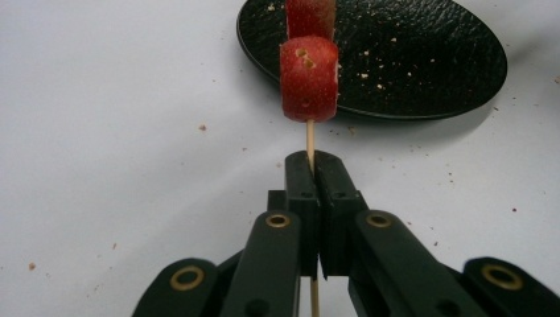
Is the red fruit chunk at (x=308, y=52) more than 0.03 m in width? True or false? False.
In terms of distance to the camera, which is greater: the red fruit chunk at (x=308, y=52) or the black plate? black plate
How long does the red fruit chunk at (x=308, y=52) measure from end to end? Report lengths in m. 0.026
